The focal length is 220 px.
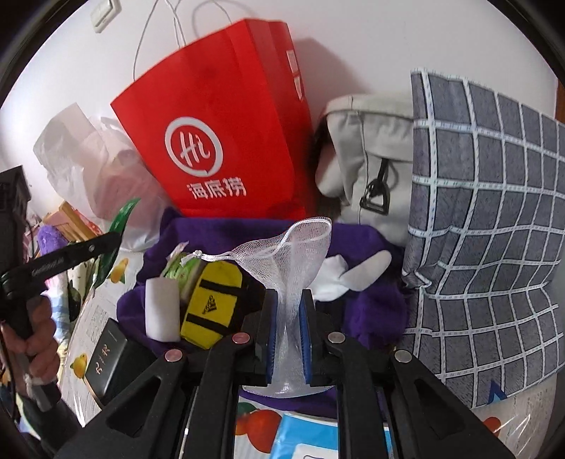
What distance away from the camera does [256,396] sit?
15.8 centimetres

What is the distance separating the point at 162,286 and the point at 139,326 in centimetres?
8.6

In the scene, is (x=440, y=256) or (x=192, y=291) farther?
(x=192, y=291)

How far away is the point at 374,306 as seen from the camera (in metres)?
0.184

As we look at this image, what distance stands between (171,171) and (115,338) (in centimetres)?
24.0

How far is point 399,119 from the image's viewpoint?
0.156 metres

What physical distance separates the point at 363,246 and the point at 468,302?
144 millimetres

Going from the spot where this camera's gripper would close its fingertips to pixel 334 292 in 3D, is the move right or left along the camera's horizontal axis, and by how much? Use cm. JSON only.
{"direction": "right", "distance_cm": 4.5}

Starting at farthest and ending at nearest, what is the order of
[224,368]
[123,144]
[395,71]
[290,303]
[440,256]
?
[123,144]
[395,71]
[440,256]
[290,303]
[224,368]

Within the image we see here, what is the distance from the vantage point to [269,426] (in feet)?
0.524

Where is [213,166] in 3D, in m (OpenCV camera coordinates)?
(-0.088, -0.088, 0.241)

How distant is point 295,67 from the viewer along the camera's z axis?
0.666 ft

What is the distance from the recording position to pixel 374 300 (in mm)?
187

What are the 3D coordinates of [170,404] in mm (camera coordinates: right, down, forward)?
(-33, 46, 42)

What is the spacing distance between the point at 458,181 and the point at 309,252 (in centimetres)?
12.6

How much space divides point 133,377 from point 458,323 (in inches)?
15.08

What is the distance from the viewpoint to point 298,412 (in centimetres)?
13.9

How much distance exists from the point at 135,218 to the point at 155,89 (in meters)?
0.230

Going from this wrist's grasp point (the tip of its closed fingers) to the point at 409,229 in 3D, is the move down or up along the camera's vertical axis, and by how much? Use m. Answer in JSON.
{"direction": "up", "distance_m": 0.046}

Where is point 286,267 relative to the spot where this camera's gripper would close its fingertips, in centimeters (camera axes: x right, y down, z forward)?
(-0.2, -1.9, 1.6)

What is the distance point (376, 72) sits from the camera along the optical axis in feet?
0.675

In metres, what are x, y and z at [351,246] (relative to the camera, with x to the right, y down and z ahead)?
(0.076, 0.008, 0.246)

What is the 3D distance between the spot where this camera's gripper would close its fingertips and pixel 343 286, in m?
0.090

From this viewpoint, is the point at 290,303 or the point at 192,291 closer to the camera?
the point at 290,303

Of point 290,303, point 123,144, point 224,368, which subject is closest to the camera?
point 224,368

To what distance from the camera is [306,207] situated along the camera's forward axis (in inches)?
10.85

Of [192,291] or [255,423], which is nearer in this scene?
[255,423]
